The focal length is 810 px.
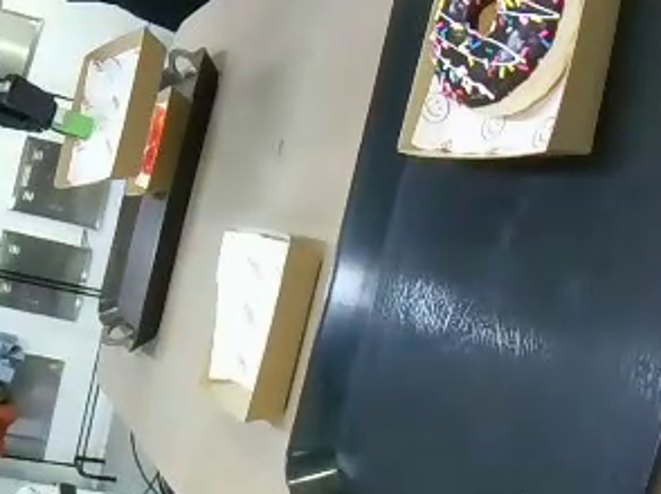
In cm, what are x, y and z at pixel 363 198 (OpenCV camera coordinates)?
(2.1, -3.1, 52.1)

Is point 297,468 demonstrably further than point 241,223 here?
No

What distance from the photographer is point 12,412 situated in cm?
403.1

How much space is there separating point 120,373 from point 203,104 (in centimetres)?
39.2

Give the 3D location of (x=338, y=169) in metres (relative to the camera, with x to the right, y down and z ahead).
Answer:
(0.006, -0.059, 0.618)

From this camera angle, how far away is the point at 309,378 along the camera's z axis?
0.517 m

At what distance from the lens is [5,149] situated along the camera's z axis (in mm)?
3983

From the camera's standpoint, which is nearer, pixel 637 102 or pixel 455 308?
pixel 637 102

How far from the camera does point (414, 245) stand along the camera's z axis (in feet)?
1.593

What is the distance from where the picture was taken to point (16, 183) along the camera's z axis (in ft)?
13.197

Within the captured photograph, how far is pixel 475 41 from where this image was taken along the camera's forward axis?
405mm

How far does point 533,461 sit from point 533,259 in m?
0.097

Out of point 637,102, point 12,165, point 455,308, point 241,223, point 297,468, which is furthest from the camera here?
point 12,165

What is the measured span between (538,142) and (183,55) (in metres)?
0.813

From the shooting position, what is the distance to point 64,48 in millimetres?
4053

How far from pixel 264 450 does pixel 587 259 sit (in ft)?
1.152

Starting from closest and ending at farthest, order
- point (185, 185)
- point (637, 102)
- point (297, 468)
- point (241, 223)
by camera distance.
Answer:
1. point (637, 102)
2. point (297, 468)
3. point (241, 223)
4. point (185, 185)

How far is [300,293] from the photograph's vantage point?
1.988ft

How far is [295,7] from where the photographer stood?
784mm

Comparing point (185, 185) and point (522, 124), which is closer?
point (522, 124)

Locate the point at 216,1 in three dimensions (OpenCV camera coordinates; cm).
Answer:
(-15.0, -33.7, 107.5)

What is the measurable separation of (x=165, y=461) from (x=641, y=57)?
26.01 inches

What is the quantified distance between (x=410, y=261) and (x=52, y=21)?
13.191 ft
